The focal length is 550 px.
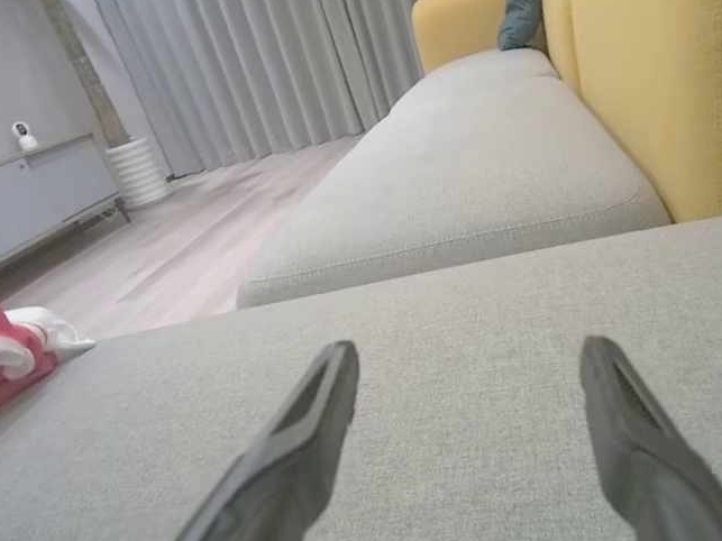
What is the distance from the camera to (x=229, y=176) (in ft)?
12.474

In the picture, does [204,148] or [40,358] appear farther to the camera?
[204,148]

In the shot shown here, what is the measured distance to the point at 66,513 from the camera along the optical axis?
0.322 m

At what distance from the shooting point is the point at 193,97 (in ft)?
13.662

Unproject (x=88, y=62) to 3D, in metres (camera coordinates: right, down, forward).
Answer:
(-1.537, -1.187, 3.553)

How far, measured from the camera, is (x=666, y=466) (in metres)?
0.068

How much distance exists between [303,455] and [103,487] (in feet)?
0.979

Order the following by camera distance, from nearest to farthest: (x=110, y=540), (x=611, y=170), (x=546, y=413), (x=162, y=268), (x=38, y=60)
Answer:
1. (x=546, y=413)
2. (x=110, y=540)
3. (x=611, y=170)
4. (x=162, y=268)
5. (x=38, y=60)

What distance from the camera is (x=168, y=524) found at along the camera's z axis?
28.2cm

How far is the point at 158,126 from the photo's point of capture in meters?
4.315

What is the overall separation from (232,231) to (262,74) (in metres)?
1.910

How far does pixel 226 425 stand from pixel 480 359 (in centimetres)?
15.6

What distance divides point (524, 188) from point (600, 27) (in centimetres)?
52.3

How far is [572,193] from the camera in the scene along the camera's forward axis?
639mm

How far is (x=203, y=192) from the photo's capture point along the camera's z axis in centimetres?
358.8

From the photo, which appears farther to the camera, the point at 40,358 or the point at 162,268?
the point at 162,268

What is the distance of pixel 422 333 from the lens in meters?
0.362

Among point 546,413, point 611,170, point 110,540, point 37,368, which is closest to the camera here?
point 546,413

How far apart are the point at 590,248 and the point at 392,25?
3.613 meters

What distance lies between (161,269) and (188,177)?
225.0 cm

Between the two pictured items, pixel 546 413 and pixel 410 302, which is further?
pixel 410 302

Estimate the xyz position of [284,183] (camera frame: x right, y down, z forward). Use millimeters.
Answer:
(-389, -456, 3097)

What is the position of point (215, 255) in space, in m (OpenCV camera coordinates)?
(-0.535, -0.052, 2.219)
